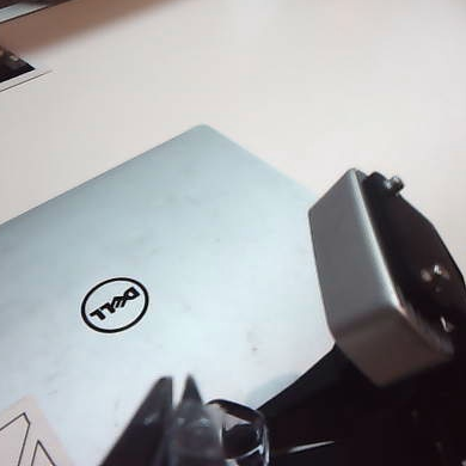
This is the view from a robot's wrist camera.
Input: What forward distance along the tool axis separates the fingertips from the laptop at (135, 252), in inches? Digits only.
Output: 8.8
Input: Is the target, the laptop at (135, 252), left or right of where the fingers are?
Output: left
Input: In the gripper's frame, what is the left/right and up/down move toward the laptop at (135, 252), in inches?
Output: left: 2.2, down: 5.3
